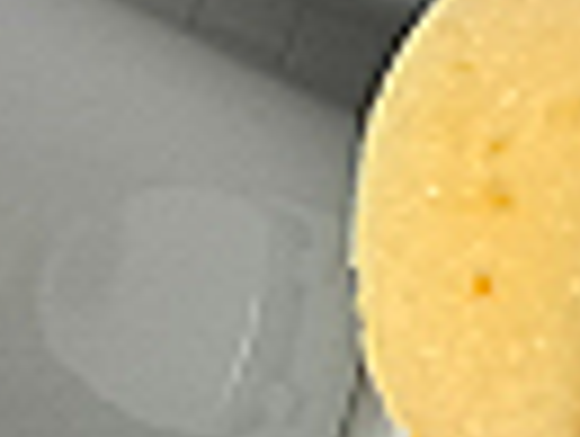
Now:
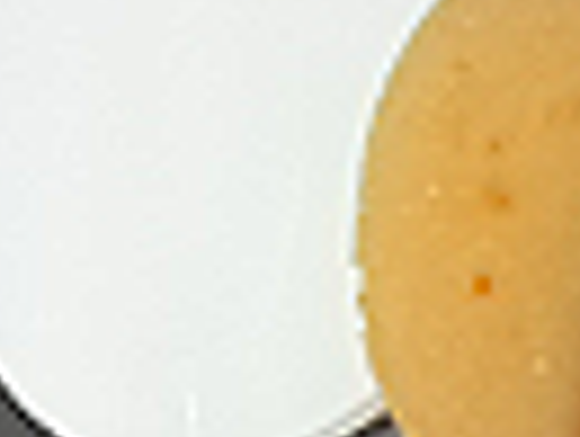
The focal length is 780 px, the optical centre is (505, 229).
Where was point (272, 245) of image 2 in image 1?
out of view
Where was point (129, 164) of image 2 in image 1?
out of view
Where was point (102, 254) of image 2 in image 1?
out of view
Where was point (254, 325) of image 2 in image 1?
out of view
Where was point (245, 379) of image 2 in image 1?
out of view
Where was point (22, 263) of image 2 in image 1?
out of view
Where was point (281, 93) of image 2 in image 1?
out of view
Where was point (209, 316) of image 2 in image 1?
out of view
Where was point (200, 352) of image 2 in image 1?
out of view
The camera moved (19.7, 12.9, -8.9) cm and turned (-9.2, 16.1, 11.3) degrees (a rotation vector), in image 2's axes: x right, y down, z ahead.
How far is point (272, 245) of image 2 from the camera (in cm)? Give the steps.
Same point in image 1: out of view, so can't triangulate
Depth ≈ 32.6 cm
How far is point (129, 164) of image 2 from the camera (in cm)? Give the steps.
Same point in image 1: out of view, so can't triangulate
Depth ≈ 39.0 cm
